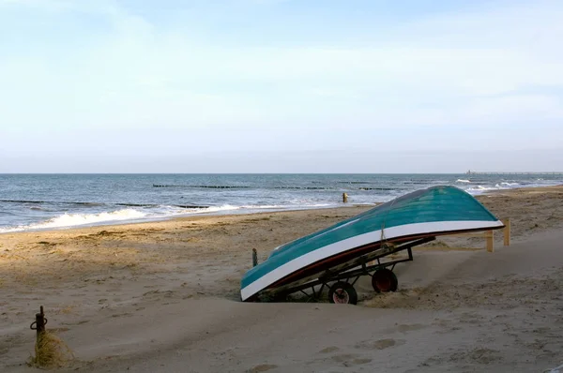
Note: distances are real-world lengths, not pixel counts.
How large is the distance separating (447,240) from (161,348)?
8162 mm

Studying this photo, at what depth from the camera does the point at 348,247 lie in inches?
262

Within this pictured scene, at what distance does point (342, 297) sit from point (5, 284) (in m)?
5.40

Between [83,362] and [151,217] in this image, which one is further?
[151,217]

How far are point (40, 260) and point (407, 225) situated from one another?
25.5ft

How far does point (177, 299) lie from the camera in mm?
7234

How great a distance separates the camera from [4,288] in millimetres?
8117

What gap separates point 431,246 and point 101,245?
25.7ft

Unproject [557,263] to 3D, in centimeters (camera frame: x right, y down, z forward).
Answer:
(424, 119, 816)

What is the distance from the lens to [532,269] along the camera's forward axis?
26.3 feet

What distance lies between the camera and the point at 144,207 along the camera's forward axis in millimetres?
31641

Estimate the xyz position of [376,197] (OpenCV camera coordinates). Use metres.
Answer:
(7.85, 0.89, 43.91)

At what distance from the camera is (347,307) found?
6.37 m

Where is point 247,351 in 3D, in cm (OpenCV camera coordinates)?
(-32, 154, 495)

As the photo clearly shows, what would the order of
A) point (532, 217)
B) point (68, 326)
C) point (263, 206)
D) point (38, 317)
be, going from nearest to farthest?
point (38, 317) < point (68, 326) < point (532, 217) < point (263, 206)

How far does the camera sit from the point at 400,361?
4.19m

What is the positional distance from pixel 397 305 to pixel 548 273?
8.66 feet

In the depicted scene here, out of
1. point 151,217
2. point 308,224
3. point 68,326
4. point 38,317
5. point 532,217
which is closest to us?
point 38,317

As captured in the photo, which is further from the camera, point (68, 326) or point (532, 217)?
point (532, 217)

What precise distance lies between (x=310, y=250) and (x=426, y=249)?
3781 millimetres

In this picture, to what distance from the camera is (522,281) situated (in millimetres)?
7324

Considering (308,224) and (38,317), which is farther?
(308,224)

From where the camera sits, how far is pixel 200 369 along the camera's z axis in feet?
14.9
